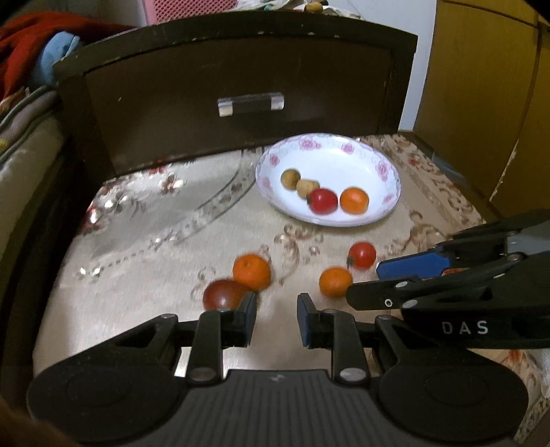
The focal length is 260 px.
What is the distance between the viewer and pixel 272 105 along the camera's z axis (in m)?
0.315

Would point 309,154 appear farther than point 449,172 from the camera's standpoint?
No

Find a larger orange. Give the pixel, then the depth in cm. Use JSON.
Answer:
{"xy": [252, 271], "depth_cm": 22.1}

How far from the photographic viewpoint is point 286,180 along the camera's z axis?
301 millimetres

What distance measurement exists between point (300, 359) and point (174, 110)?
33.3 cm

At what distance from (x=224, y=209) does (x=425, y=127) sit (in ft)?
2.939

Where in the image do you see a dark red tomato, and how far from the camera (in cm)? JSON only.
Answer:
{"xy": [225, 294], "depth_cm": 19.3}

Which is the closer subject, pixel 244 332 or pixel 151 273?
pixel 244 332

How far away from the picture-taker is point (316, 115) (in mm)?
358

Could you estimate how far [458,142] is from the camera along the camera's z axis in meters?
0.663

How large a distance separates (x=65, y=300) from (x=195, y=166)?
0.828 ft

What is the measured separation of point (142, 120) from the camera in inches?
11.53

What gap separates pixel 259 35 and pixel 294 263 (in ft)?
0.934

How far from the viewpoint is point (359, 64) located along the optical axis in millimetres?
302

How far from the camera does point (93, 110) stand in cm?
25.3

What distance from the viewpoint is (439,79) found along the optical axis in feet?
2.098

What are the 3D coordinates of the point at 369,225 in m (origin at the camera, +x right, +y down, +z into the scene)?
(0.108, -0.016, 0.286)

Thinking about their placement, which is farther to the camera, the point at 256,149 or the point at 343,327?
the point at 256,149

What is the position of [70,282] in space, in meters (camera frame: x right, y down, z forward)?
(-0.231, 0.049, 0.215)
